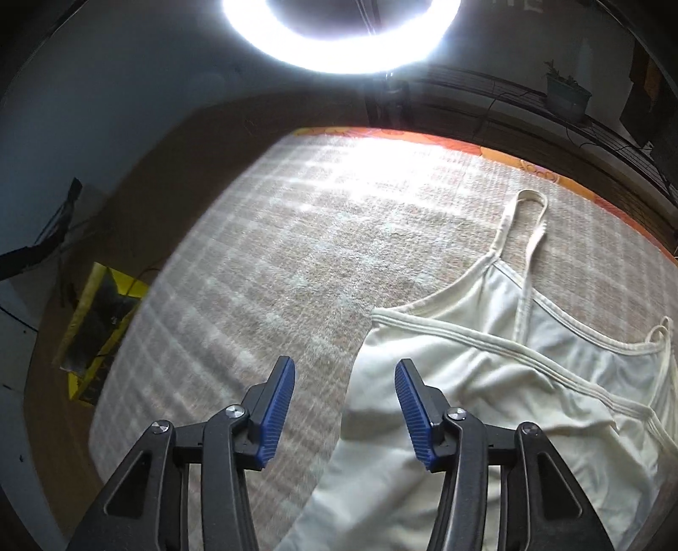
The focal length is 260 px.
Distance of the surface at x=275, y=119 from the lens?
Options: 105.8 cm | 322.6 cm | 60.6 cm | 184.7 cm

105.8 cm

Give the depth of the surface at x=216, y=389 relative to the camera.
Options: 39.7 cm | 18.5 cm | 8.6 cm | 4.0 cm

18.5 cm

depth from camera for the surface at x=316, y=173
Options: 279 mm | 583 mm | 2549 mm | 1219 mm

279 mm

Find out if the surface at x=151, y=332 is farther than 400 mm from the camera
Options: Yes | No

No

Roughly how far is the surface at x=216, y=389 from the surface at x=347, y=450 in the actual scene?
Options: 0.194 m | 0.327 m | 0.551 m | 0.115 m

0.115 m

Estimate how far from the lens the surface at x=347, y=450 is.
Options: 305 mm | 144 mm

144 mm

